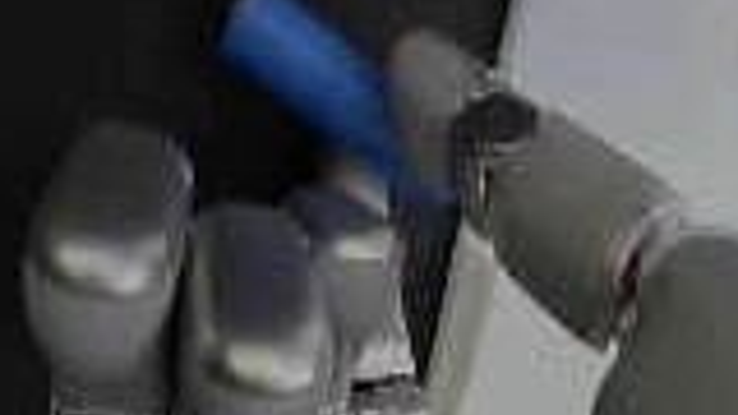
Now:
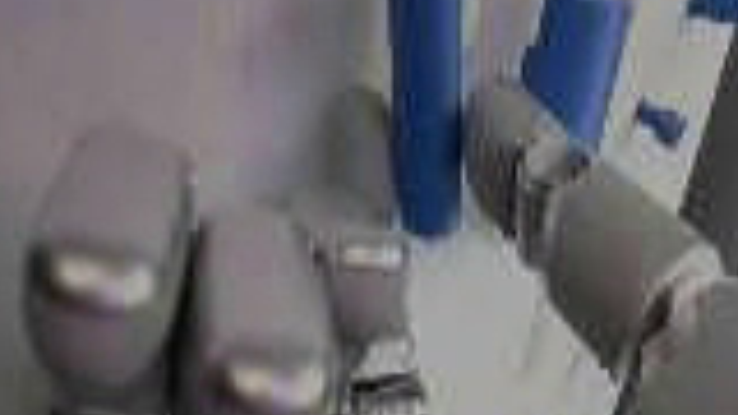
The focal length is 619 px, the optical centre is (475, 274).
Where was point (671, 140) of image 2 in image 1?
out of view
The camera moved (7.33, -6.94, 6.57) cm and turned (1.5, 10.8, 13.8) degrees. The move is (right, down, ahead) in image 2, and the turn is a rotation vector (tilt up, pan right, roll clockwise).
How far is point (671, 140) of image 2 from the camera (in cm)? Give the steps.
Match in image 1: out of view, so can't triangulate
Depth by eye ≈ 23.7 cm
